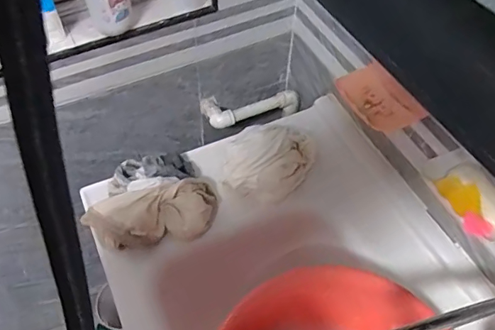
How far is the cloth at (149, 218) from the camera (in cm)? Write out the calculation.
Opposite edges: (82, 224), (217, 200)
Physical size ≈ 22.4 cm
Apparent size = sqrt((217 - 82)^2 + (224 - 200)^2) = 137 px
Focal length ≈ 450 px
Depth = focal length * physical size / apparent size = 450 * 22.4 / 137 = 73.6 cm
